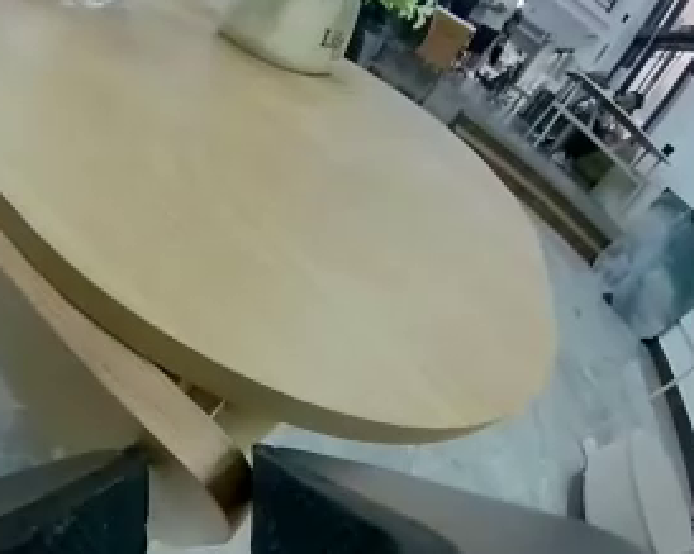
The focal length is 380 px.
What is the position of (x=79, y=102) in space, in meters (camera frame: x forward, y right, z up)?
(0.128, -0.109, 0.078)

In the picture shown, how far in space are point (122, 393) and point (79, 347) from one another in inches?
0.78

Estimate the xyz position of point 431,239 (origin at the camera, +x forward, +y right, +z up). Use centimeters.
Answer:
(21.8, 4.6, 2.0)

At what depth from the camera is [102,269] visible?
0.088 metres

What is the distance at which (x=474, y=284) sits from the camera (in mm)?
210

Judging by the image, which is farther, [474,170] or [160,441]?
[474,170]

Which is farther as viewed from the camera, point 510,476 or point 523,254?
point 510,476

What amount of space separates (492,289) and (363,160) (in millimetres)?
107

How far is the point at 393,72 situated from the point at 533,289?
324.2 centimetres

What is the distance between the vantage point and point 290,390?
0.100 meters

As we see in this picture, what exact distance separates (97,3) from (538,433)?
128.6 centimetres

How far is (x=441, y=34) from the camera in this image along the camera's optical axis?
268.7cm

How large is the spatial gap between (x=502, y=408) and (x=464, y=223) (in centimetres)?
14.1

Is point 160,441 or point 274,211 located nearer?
point 160,441

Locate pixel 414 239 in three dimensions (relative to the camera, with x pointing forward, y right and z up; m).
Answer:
(0.205, 0.034, 0.019)

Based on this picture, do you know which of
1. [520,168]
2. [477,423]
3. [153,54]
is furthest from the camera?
[520,168]

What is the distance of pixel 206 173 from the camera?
0.142 metres

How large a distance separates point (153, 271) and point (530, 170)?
3.302m

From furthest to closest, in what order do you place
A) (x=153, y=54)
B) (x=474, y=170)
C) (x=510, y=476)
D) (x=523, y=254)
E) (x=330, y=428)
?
1. (x=510, y=476)
2. (x=474, y=170)
3. (x=523, y=254)
4. (x=153, y=54)
5. (x=330, y=428)

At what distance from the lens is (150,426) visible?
0.312 ft

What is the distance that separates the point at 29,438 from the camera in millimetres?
346

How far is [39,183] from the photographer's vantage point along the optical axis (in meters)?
0.091

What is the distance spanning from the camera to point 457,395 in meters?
0.141
